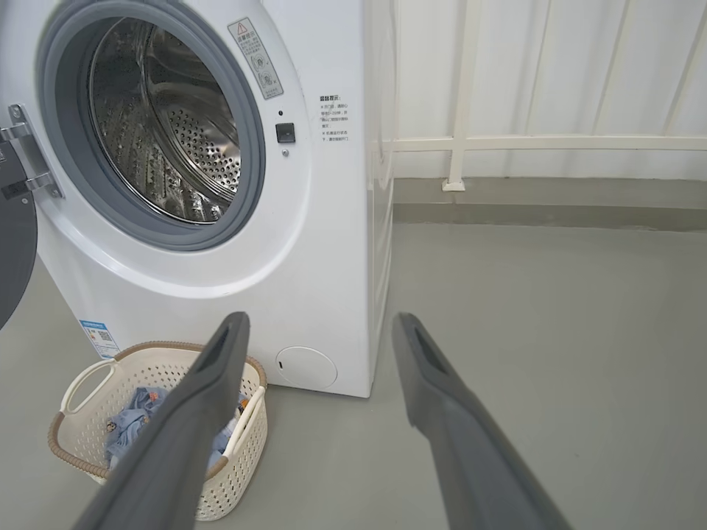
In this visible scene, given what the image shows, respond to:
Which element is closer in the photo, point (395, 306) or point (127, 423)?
point (127, 423)

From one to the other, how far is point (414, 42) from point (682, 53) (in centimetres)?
68.3

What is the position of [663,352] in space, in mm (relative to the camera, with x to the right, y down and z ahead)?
(552, 158, 703)

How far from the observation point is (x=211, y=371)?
73 millimetres

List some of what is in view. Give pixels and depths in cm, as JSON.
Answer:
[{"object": "cream basket", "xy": [88, 435], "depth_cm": 48.7}, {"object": "white washing machine", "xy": [317, 244], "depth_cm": 45.6}, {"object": "white railing", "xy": [575, 140], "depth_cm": 109.0}]

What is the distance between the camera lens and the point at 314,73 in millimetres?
352

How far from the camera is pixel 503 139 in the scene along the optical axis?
3.675 ft

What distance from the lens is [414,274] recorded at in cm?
95.8

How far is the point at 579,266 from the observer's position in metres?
0.96

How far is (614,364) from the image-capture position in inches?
27.05

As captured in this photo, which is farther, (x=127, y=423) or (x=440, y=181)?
(x=440, y=181)

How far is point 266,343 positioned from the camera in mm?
575

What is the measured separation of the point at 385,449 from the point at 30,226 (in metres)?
0.61

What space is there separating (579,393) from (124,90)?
968 mm

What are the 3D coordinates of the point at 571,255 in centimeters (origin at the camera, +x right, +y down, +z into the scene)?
(55.4, -2.3, 100.1)

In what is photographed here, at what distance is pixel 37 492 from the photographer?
48.0 centimetres

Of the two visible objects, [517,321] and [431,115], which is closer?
[517,321]

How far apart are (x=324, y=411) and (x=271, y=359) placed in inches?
4.91
